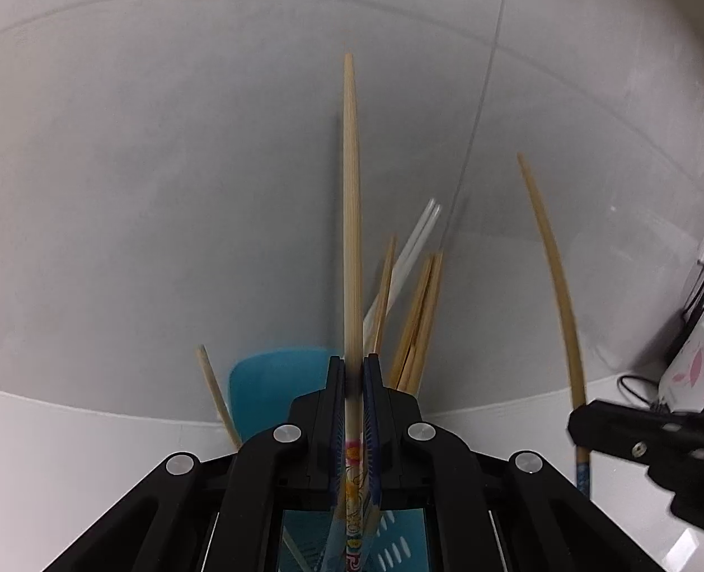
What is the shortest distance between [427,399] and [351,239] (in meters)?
0.252

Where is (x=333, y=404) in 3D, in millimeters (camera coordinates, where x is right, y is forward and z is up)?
(-5, 93, -33)

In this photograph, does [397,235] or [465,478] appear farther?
[397,235]

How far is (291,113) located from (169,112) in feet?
0.222

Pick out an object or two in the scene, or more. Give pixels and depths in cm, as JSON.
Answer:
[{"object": "wooden chopstick", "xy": [352, 199], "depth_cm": 13.6}, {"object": "blue perforated utensil holder", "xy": [265, 384], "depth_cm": 21.0}]

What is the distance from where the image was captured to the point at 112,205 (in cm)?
16.7

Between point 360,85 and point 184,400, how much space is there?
27.8cm

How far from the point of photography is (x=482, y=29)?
0.153 m

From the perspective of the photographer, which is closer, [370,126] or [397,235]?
[370,126]

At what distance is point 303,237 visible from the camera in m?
0.209

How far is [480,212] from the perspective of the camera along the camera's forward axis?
22.5 centimetres

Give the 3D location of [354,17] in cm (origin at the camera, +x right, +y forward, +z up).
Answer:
(0.2, 14.1, 14.2)

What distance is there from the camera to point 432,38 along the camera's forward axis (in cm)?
15.4

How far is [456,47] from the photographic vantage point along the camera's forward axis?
159 millimetres

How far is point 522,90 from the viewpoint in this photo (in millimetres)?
178

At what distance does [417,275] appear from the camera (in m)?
0.242

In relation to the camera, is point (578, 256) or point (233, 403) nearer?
point (233, 403)

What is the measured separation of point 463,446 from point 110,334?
254mm
